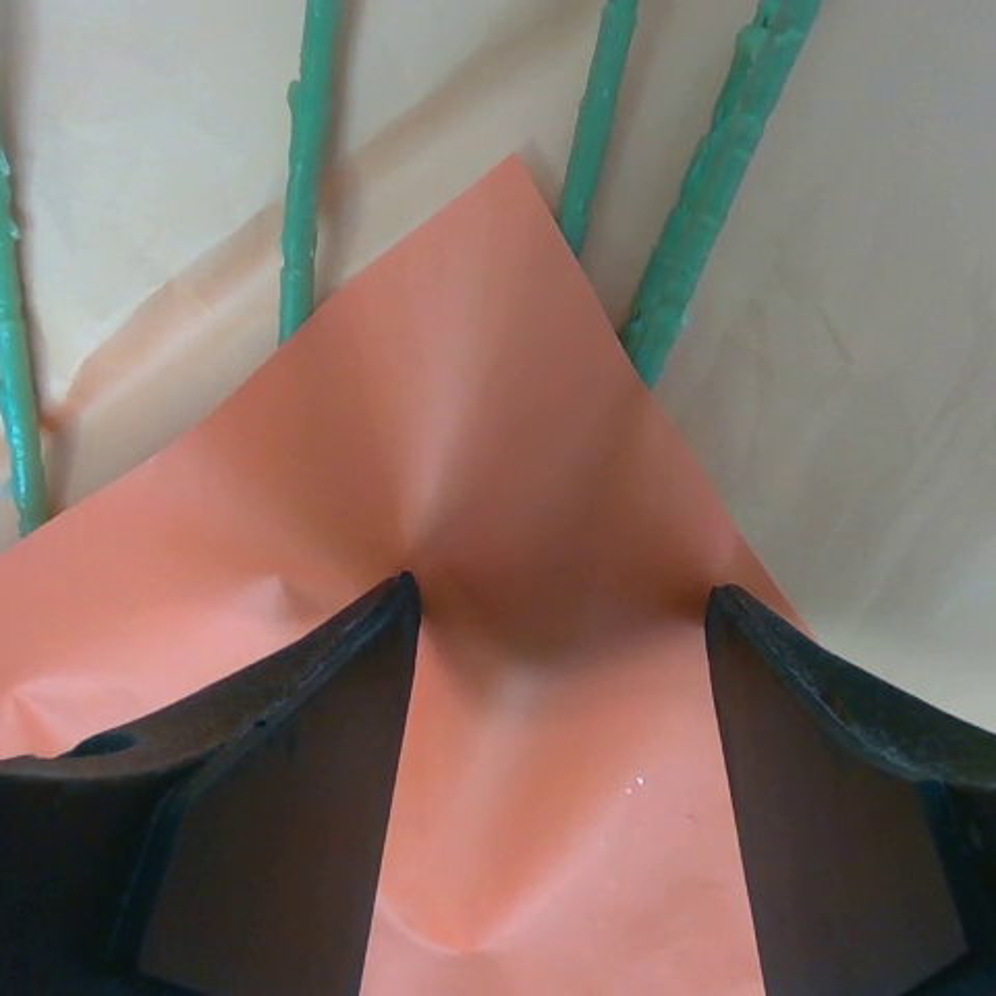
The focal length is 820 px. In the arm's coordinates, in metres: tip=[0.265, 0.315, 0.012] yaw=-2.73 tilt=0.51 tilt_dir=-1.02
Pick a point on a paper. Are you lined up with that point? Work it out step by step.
Paper: pixel (455, 426)
Where the gripper would land: (559, 599)
Error right in the image ≈ -0.017 m
Error up in the image ≈ 0.034 m
Image right, in the arm's axes = (cos(yaw), sin(yaw)) = (cos(-2.73), sin(-2.73)) = (-0.916, -0.400)
Image up, in the arm's axes = (-sin(yaw), cos(yaw)) = (0.400, -0.916)
Move = error right × image right + error up × image up = -0.017 × (-0.916, -0.400) + 0.034 × (0.400, -0.916) = (0.029, -0.024) m
Goal = tip + move = (0.265, 0.315) + (0.029, -0.024) = (0.294, 0.291) m
Distance to move = √(0.029² + (-0.024)²) = 0.038 m
Lined up (within 0.02 m)? 0.038 ≥ 0.02, so no
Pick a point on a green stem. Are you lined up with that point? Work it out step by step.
Green stem: pixel (9, 393)
Where the gripper would land: (559, 599)
Error right in the image ≈ -0.095 m
Error up in the image ≈ 0.038 m
Image right, in the arm's axes = (cos(yaw), sin(yaw)) = (cos(-2.73), sin(-2.73)) = (-0.916, -0.400)
Image up, in the arm's axes = (-sin(yaw), cos(yaw)) = (0.400, -0.916)
Move = error right × image right + error up × image up = -0.095 × (-0.916, -0.400) + 0.038 × (0.400, -0.916) = (0.102, 0.003) m
Goal = tip + move = (0.265, 0.315) + (0.102, 0.003) = (0.367, 0.318) m
Distance to move = √(0.102² + 0.003²) = 0.102 m
Lined up (within 0.02 m)? 0.102 ≥ 0.02, so no
